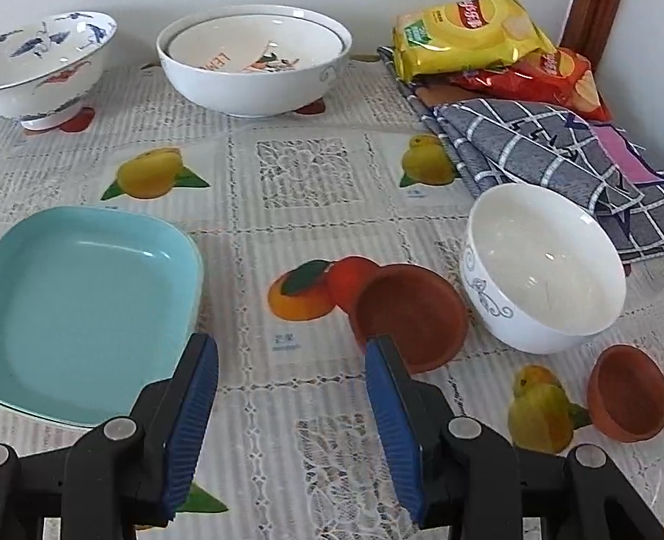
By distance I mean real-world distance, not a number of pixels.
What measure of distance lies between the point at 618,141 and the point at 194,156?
44.0 centimetres

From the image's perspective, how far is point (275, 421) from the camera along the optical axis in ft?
0.758

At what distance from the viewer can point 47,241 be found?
0.251 m

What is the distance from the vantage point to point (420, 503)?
70mm

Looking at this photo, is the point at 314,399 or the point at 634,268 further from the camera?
the point at 634,268

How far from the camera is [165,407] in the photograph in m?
0.085

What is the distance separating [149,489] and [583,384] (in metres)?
0.291

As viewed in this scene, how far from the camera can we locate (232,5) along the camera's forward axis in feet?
1.480

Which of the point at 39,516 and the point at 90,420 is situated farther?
the point at 90,420

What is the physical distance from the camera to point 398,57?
445 mm

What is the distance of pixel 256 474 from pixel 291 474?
0.73 inches

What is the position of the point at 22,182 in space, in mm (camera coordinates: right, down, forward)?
(-275, -74, 314)

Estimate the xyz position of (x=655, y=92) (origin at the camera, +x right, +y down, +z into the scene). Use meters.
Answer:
(0.487, -0.244, 0.475)

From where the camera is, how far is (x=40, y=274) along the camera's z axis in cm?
24.5

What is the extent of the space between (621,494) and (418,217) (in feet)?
0.966

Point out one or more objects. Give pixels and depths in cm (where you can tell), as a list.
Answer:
- white bowl (545, 268): 30.0 cm
- grey checked cloth (569, 168): 28.7 cm
- brown clay dish (407, 312): 26.5 cm
- blue-patterned bowl (40, 67)

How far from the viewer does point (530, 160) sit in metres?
0.308

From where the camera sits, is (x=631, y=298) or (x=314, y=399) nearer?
(x=314, y=399)
